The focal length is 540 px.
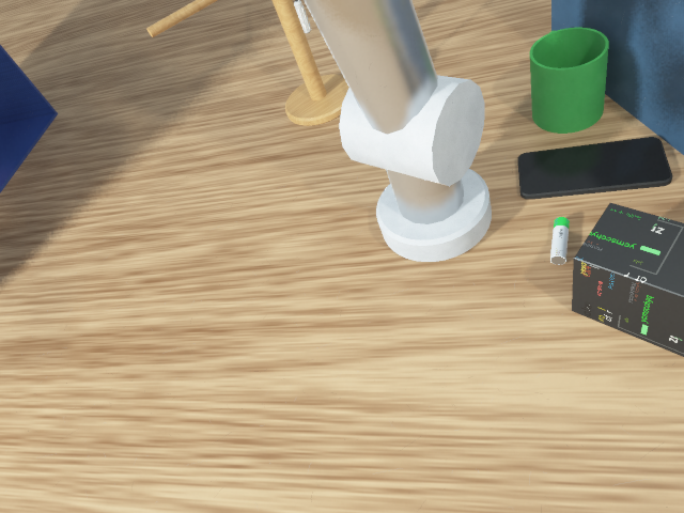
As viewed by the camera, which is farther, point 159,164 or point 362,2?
point 159,164

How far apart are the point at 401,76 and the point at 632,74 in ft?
1.06

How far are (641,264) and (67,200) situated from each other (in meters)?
0.81

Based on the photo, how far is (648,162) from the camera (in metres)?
0.56

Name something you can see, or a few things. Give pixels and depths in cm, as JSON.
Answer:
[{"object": "mug", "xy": [569, 88], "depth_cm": 58.3}, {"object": "phone", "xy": [593, 169], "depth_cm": 57.2}, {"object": "battery", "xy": [559, 241], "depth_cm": 52.1}]

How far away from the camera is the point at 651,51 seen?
54.1 centimetres

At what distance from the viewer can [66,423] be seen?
0.58 meters

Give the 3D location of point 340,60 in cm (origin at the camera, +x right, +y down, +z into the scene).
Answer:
(-0.1, -15.0, 41.4)

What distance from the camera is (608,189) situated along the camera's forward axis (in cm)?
55.4

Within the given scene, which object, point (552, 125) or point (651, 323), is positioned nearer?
point (651, 323)

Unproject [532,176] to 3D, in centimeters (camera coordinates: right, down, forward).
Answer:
(20.9, -8.7, 59.1)

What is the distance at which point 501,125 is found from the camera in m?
0.67

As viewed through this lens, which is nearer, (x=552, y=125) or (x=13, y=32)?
(x=552, y=125)

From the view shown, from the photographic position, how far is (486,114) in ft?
2.27

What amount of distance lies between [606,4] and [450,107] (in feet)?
0.90

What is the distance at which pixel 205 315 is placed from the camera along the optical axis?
2.023ft

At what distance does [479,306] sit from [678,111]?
0.923 ft

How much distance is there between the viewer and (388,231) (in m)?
0.57
